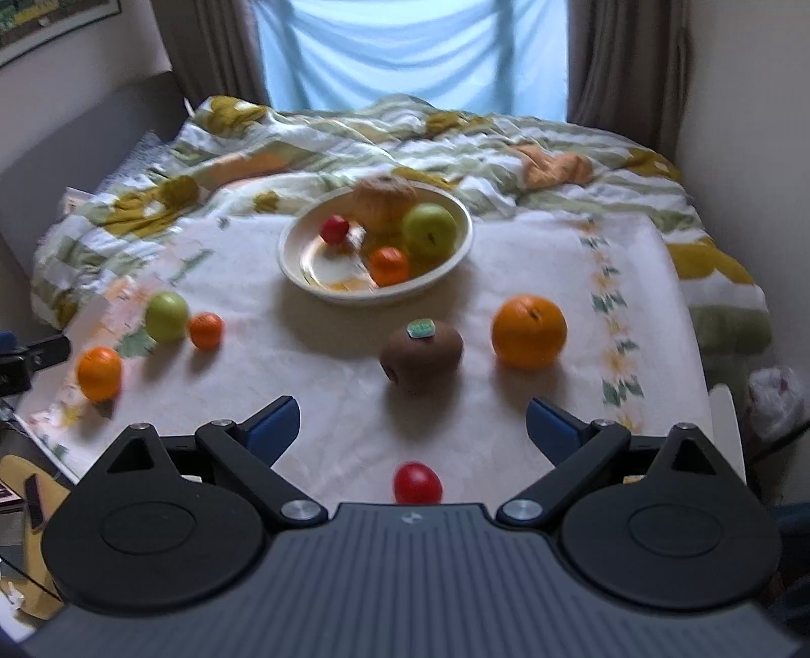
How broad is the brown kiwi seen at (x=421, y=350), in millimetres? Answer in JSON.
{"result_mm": 42}
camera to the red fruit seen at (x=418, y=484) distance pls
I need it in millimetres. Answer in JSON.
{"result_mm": 203}
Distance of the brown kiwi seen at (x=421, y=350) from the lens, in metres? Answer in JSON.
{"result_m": 0.251}
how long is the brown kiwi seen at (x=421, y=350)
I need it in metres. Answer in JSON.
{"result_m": 0.059}
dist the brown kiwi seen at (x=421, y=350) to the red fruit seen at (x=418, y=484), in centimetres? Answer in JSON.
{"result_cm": 8.9}
